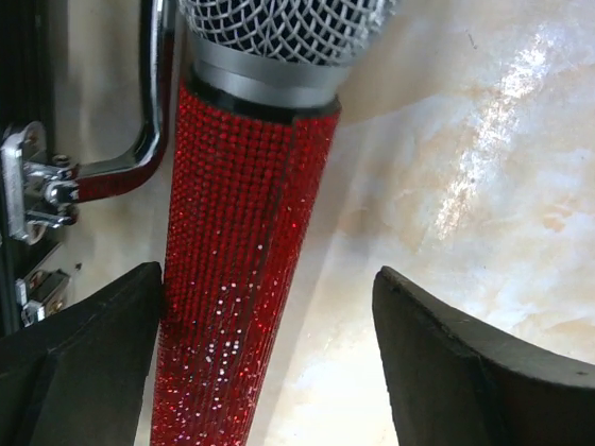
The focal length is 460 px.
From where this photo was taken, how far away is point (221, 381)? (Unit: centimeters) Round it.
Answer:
14 cm.
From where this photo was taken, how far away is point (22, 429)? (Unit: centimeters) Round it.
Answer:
6 cm.
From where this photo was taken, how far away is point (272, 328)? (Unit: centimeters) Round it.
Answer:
14 cm.
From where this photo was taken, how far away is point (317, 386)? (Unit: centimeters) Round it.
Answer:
20 cm.
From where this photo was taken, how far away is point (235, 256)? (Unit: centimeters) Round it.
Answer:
12 cm.
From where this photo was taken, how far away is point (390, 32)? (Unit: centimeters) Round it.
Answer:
13 cm.
